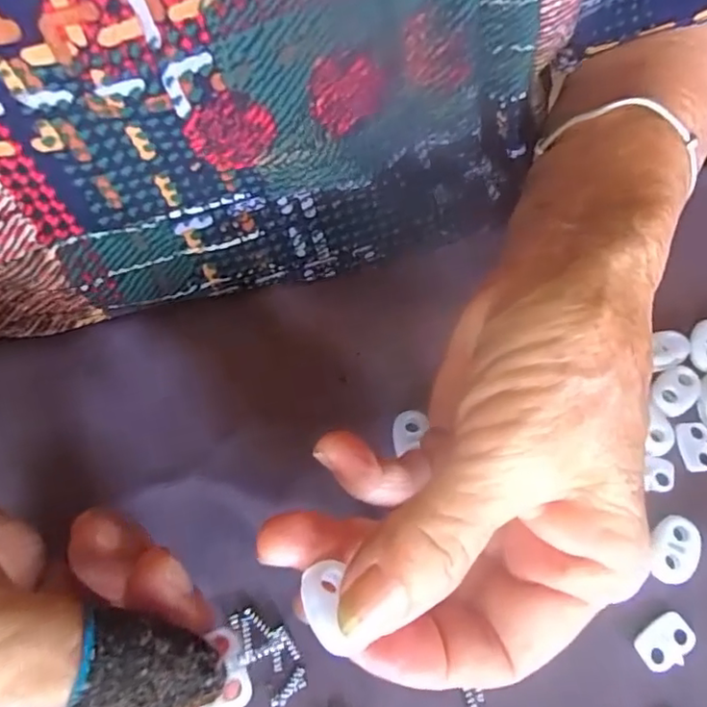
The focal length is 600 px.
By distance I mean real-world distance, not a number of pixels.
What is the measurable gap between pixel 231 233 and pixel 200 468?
83 millimetres

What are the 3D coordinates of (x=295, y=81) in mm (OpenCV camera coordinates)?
(-16, -76, 175)

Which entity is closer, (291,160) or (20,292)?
(291,160)

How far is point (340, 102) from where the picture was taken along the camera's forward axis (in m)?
0.186

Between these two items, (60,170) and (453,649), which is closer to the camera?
(453,649)

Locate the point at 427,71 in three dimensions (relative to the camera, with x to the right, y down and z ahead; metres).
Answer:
(0.024, -0.088, 0.194)

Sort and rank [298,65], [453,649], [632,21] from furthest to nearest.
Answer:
[632,21]
[298,65]
[453,649]

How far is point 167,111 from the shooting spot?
16.8 cm

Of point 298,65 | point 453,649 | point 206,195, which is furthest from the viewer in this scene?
point 206,195

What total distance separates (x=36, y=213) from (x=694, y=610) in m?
0.244

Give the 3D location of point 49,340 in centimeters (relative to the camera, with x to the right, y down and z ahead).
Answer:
(-11.5, -0.4, 23.4)

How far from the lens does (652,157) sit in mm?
190

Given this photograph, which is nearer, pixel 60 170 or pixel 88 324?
pixel 60 170

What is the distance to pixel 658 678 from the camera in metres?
0.178

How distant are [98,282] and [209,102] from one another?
77mm

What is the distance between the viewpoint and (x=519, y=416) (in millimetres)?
133

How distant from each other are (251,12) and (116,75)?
3.7 cm

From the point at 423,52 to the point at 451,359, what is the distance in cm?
9.4

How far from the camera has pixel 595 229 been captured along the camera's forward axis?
165 mm

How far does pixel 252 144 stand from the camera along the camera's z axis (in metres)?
0.183

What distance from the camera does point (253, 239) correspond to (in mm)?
217

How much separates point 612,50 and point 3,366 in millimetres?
258

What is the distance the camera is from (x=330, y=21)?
168 mm
